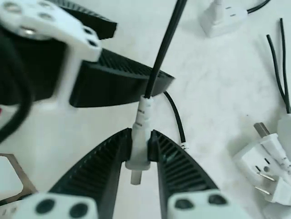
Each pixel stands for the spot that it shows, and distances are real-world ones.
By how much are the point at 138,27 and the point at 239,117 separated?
0.170m

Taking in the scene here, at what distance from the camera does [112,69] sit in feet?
0.315

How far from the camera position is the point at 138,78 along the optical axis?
0.346 ft

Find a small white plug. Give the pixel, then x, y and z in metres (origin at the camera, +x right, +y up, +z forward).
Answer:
[137, 153], at (-0.008, -0.026, 0.124)

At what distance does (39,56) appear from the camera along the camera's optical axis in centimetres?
8.0

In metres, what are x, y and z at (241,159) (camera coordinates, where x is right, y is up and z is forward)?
(0.088, -0.048, 0.198)

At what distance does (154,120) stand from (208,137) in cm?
6.3

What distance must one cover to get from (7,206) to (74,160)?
71mm

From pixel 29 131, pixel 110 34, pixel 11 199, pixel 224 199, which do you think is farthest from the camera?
pixel 29 131

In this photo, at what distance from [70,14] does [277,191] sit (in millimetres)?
213

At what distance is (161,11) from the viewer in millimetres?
277

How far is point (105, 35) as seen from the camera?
5.82 inches

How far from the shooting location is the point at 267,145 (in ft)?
0.634

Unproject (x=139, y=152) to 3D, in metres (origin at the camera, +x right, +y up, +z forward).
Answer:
(-0.007, -0.026, 0.124)

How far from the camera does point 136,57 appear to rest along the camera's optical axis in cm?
25.7

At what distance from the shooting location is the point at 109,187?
90mm

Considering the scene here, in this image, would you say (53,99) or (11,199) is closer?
(53,99)
